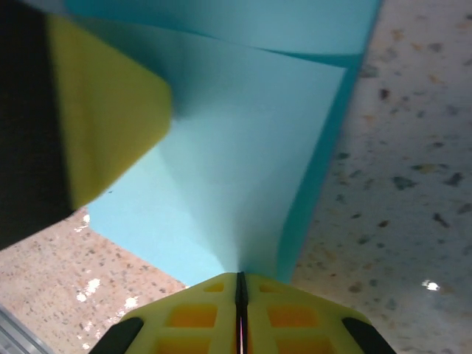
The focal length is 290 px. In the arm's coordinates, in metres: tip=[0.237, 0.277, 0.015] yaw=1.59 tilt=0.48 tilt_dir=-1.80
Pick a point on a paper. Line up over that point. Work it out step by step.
Paper: at (236, 169)
Going straight down, the gripper lands at: (251, 273)
Offset right in the image ~ -0.005 m
Offset up in the image ~ 0.037 m
Image right, in the arm's axes = (cos(yaw), sin(yaw)) = (cos(1.59), sin(1.59)) = (-0.019, 1.000)
Image up, in the arm's axes = (-sin(yaw), cos(yaw)) = (-1.000, -0.019)
Move = offset right * image right + offset up * image up = -0.005 * (-0.019, 1.000) + 0.037 * (-1.000, -0.019) = (-0.037, -0.006) m
Goal = tip + move = (0.237, 0.277) + (-0.037, -0.006) = (0.200, 0.271) m
Length of the move = sqrt((-0.037)**2 + (-0.006)**2) = 0.037 m
Lined up before the move (within 0.02 m)? 0.037 >= 0.02, so no
